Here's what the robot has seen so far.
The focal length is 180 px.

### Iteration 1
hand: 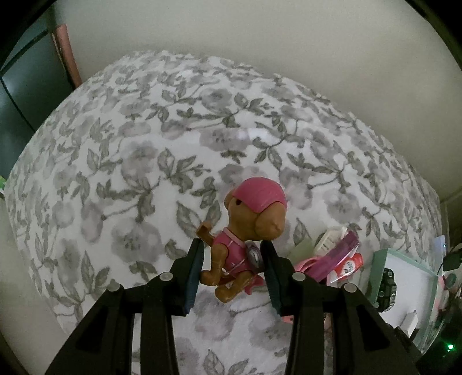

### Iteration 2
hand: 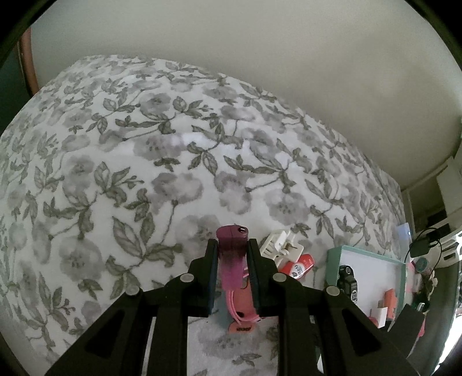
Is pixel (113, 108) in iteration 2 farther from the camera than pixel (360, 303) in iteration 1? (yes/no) Yes
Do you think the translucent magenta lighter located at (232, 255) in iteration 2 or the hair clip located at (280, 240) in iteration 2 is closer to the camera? The translucent magenta lighter
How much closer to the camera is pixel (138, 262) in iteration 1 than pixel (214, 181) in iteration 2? 5.7 cm
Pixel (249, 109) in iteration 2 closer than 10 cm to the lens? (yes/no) No
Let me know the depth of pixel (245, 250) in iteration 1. 10.1 cm
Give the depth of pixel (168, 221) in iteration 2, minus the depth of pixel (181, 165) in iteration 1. -3.4 cm
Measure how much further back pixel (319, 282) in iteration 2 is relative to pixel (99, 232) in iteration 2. 4.7 cm
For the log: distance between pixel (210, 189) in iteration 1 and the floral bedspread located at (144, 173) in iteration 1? 9.8 cm
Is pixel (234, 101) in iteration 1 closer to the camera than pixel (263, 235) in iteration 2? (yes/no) No
